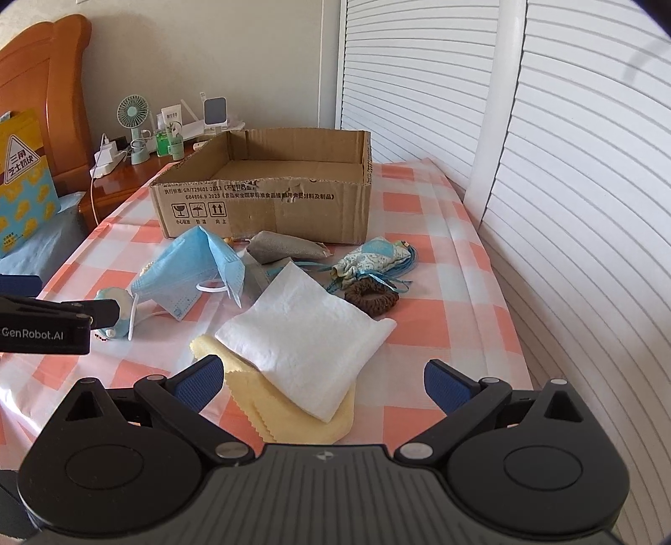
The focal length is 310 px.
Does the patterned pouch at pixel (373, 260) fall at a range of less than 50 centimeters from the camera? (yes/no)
yes
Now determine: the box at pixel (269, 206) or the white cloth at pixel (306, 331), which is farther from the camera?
box
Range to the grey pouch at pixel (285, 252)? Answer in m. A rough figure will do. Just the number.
0.29
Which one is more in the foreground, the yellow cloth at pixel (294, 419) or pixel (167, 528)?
pixel (167, 528)
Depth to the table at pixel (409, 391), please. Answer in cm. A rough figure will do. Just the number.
21
